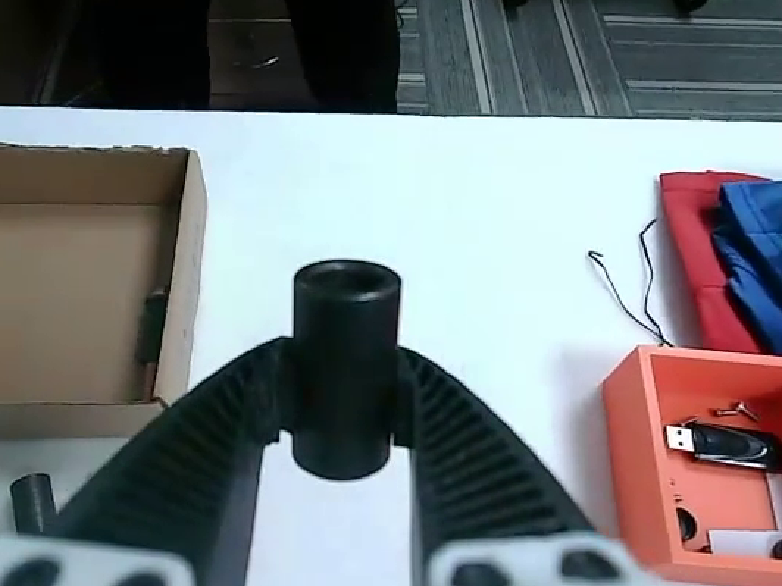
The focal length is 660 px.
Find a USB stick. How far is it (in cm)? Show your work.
Position in the image: (720, 441)
Edge pixels: (721, 462), (727, 426)
Span in pixels = √((727 - 721)² + (462 - 426)²) = 36 px
True span ≈ 1.9 cm
Distance from the camera = focal length · true span / span in pixels = 660 · 1.9 / 36 = 34.8 cm
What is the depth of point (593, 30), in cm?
145.8
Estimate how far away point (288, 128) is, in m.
0.451
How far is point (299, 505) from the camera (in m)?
0.326
